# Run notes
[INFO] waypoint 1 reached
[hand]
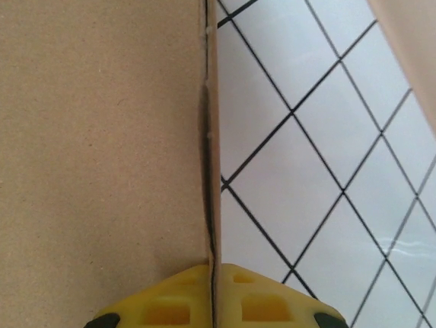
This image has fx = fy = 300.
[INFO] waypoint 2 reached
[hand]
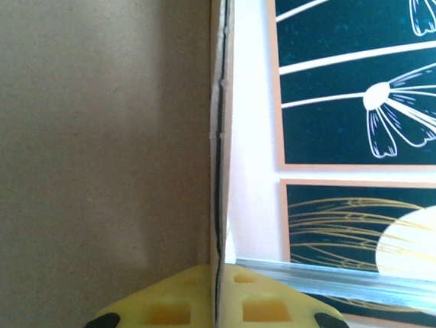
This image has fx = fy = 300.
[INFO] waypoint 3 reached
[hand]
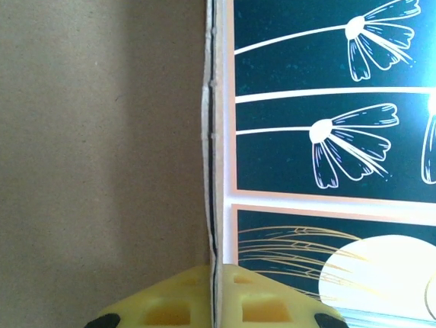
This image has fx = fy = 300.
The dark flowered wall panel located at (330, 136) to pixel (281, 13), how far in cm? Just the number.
19.5

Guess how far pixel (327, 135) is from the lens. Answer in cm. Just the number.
47.9

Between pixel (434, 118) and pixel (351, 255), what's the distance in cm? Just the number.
27.2

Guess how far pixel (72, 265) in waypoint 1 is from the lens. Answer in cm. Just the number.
14.0

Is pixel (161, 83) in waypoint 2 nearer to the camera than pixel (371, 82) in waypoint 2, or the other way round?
pixel (161, 83) in waypoint 2

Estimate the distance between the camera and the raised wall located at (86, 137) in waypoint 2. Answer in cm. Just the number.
8.9

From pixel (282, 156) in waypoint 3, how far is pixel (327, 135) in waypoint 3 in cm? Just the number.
7.8

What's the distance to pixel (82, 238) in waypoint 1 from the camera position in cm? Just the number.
14.1

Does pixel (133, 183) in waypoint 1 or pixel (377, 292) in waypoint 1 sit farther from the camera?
pixel (377, 292) in waypoint 1

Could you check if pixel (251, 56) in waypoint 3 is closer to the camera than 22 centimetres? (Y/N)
N.

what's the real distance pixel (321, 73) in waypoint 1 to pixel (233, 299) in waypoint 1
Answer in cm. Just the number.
29.0

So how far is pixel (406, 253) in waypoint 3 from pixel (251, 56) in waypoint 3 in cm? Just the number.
43.2

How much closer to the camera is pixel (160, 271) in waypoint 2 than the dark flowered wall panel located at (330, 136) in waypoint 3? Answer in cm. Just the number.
38.3

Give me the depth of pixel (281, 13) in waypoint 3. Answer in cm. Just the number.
42.4

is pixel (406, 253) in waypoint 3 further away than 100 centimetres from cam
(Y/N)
N.

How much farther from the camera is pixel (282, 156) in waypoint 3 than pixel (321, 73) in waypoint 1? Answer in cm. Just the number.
19.8

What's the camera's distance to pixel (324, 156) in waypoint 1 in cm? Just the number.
30.0

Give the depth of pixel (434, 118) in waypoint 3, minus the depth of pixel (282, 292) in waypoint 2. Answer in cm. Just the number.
36.6

